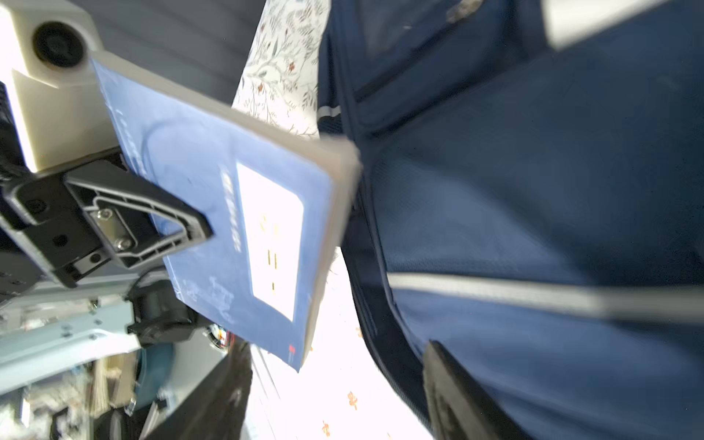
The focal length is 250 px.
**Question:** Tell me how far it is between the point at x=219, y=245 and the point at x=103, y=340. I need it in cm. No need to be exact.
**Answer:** I get 35 centimeters.

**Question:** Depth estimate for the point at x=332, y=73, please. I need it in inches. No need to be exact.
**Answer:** 11 inches.

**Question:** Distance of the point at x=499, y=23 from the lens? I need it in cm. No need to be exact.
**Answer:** About 14 centimeters.

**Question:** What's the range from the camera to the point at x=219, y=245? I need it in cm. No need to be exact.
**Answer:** 14 centimeters from the camera.

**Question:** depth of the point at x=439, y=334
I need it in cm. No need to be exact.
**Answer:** The camera is 16 centimeters from the point at x=439, y=334.

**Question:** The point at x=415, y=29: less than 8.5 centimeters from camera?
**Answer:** No

